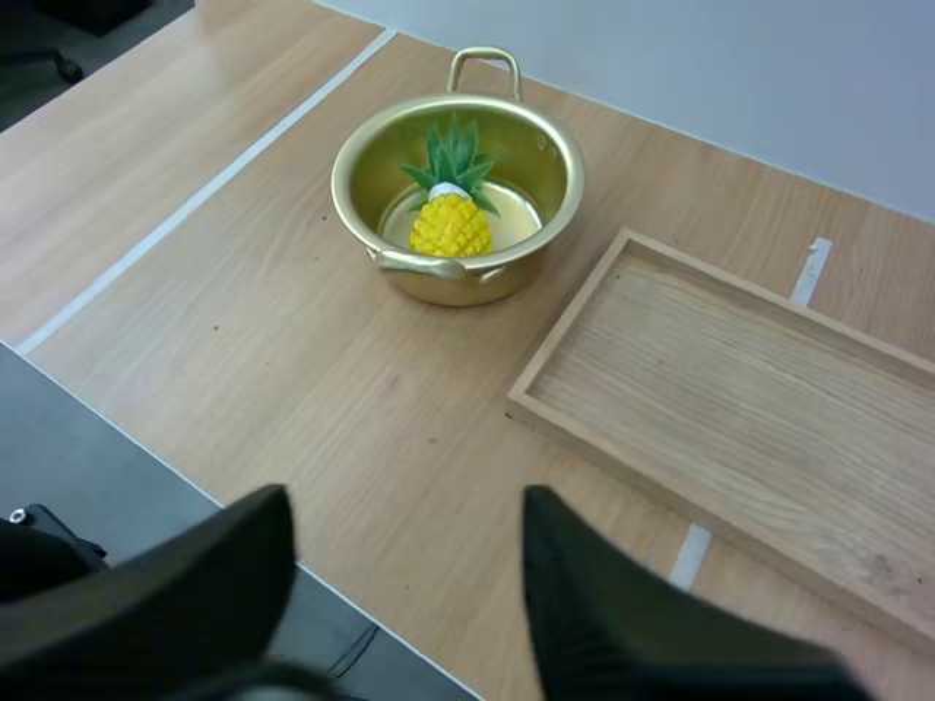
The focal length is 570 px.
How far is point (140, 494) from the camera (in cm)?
110.9
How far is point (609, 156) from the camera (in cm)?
47.3
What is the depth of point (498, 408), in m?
0.361
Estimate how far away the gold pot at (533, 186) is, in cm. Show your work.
Actual span ≈ 15.6 cm
Edges: (402, 104), (532, 278)
Span in pixels = √((532 − 402)² + (278 − 104)²) = 217 px
Distance = focal length × actual span ÷ span in pixels = 570 × 15.6 ÷ 217 = 41.0 cm
